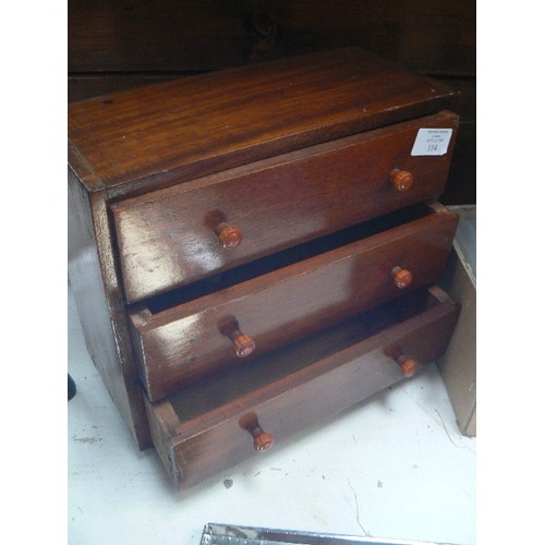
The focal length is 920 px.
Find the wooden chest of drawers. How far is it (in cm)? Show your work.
Position in the image: (258, 249)
Edge pixels: (121, 412), (409, 72)
Span in the image = √((409 - 121)² + (412 - 72)²) = 446 px
Real span ≈ 37.7 cm
Distance = focal length · real span / span in the image = 920 · 37.7 / 446 = 77.8 cm
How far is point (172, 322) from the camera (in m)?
0.728
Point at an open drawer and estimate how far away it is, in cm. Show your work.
Position in the image: (288, 298)
Edge pixels: (137, 360), (455, 226)
Span in the image = √((455 - 137)² + (360 - 226)²) = 345 px
Real span ≈ 29.7 cm
Distance = focal length · real span / span in the image = 920 · 29.7 / 345 = 79.2 cm
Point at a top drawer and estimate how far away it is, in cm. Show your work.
Position in the image: (271, 206)
Edge pixels: (121, 255), (451, 147)
Span in the image = √((451 - 121)² + (255 - 147)²) = 347 px
Real span ≈ 28.2 cm
Distance = focal length · real span / span in the image = 920 · 28.2 / 347 = 74.8 cm
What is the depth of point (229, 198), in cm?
72.3
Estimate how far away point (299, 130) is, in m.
0.744
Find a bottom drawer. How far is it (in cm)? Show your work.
Position in the image: (297, 385)
Edge pixels: (157, 450), (456, 309)
Span in the image = √((456 - 157)² + (450 - 309)²) = 331 px
Real span ≈ 30.1 cm
Distance = focal length · real span / span in the image = 920 · 30.1 / 331 = 83.7 cm
